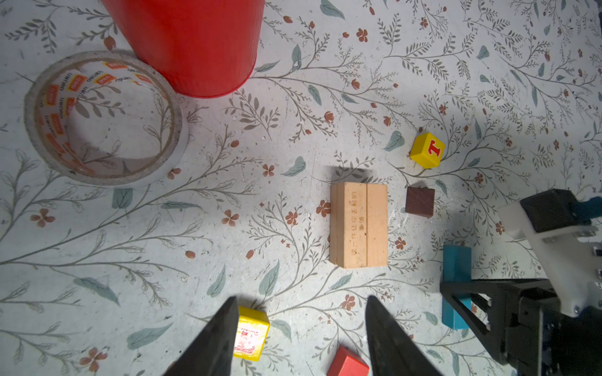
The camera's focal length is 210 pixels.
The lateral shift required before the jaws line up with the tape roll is 152mm left.
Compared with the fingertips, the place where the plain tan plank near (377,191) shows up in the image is higher.
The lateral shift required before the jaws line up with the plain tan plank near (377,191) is 78mm right.
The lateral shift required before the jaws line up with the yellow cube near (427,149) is 151mm right.
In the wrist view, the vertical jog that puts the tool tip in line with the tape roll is 53mm up.
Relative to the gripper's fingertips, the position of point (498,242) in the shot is higher.
